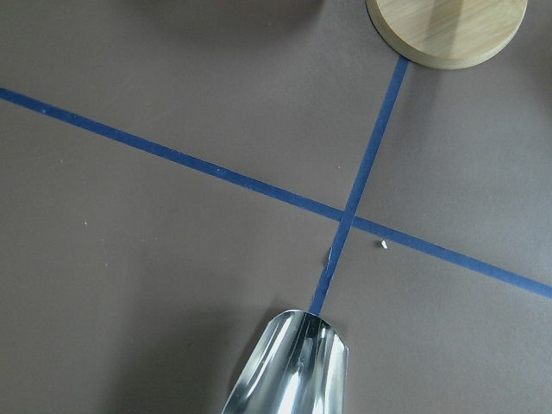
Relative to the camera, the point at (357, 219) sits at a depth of 35.4 cm.
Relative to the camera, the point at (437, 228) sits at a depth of 35.4 cm.
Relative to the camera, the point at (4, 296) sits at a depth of 34.2 cm.
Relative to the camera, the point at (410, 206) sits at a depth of 35.5 cm.
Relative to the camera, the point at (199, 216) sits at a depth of 35.1 cm.
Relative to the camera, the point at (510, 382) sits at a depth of 34.7 cm.
